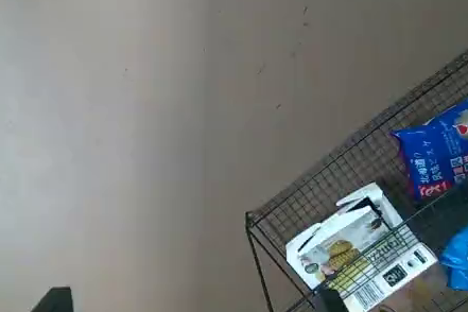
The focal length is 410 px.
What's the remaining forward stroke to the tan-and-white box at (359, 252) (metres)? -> 0.378
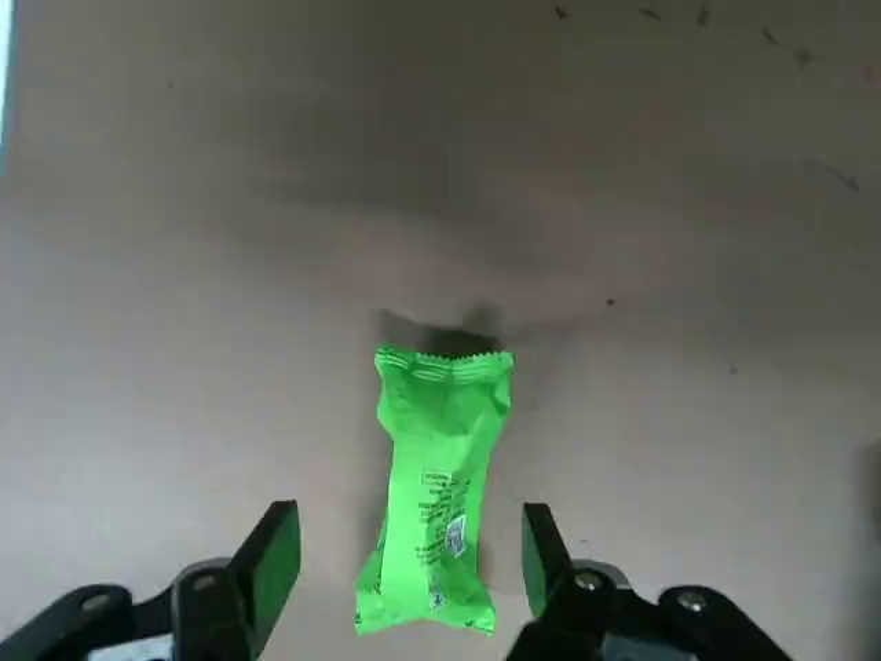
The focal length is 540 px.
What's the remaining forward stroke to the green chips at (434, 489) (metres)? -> 0.030
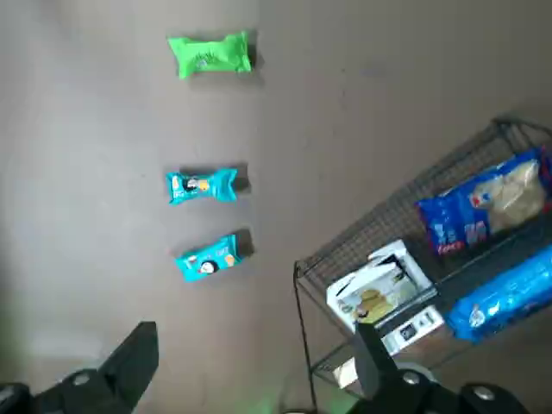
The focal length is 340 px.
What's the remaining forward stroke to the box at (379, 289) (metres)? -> 0.371
